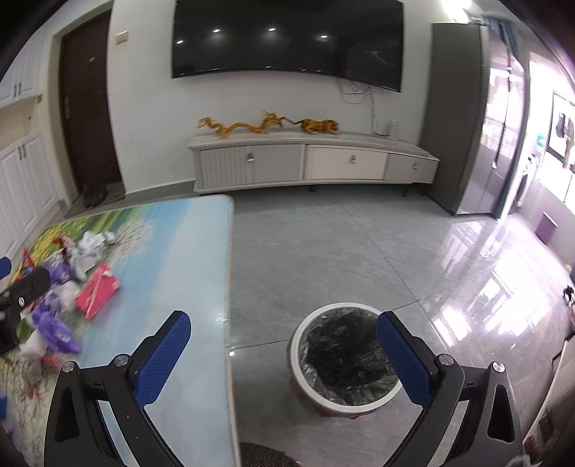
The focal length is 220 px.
Input: The surface at (180, 394) — depth in millimeters?
Output: about 151 mm
Input: Which is the far one, the surface at (235, 181) or the surface at (422, 299)?
Output: the surface at (235, 181)
Input: How far would I have to move to get from the surface at (422, 299) to the surface at (197, 187) in a straight line in millimeters?
Output: about 1284 mm
Input: Need to know the nearer one: the surface at (197, 187) or the surface at (389, 135).
Output: the surface at (197, 187)
Input: Tell me the distance from the viewpoint to the surface at (99, 186). Give it in millimeters.
Output: about 1392 mm
Input: Give me the range from the camera to the surface at (93, 247). Give it in millimeters.
Output: about 248 mm
Input: Between the surface at (235, 181) and the surface at (93, 247), how far is it in millimeters?
Output: about 1014 mm
